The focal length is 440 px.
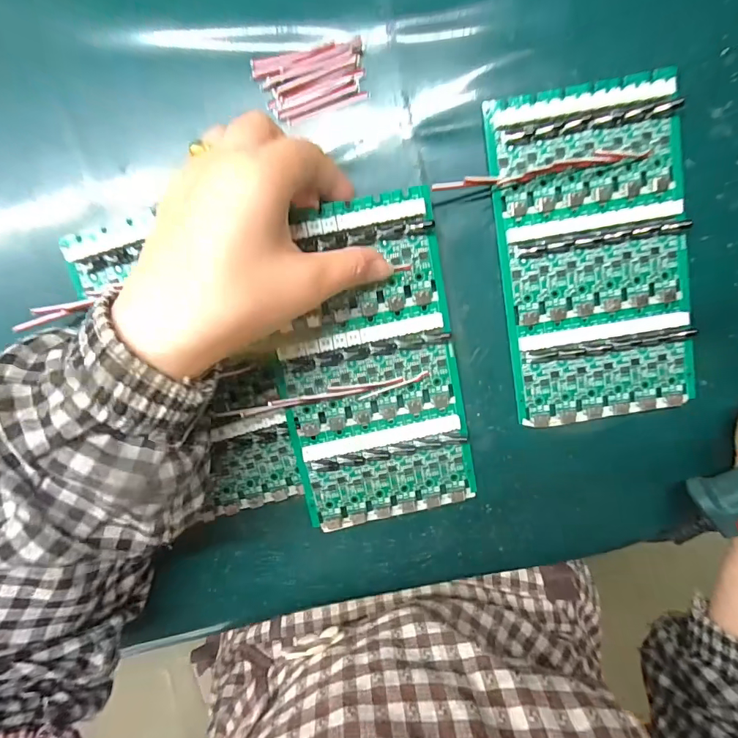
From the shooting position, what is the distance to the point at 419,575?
0.949 ft

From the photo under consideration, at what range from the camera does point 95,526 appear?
0.609 feet

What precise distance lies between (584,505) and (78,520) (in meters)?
0.276

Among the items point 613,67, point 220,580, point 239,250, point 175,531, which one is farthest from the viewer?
point 220,580

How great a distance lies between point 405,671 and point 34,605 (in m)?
0.173

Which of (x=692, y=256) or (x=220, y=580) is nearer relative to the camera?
(x=692, y=256)

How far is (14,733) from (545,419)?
30.1 centimetres

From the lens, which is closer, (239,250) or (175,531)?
(239,250)

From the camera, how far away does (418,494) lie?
0.279 meters

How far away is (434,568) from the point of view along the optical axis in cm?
28.8

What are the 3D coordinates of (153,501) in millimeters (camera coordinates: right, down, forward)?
(-89, 55, 182)

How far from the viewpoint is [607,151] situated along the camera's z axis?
248 millimetres

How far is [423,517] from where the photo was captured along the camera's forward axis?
0.284m

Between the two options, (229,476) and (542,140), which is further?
(229,476)

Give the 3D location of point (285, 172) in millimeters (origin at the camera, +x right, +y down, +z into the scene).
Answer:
(-35, -82, 183)

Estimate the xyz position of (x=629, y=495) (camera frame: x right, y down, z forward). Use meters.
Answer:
(0.164, 0.080, 0.278)

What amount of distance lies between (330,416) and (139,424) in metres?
0.117

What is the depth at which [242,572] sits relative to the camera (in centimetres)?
29.8

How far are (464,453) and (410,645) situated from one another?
110mm

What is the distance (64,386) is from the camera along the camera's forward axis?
0.167 meters

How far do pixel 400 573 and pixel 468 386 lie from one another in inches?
5.16

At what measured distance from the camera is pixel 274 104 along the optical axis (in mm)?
249

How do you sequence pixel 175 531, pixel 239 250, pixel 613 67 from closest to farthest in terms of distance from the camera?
pixel 239 250
pixel 175 531
pixel 613 67
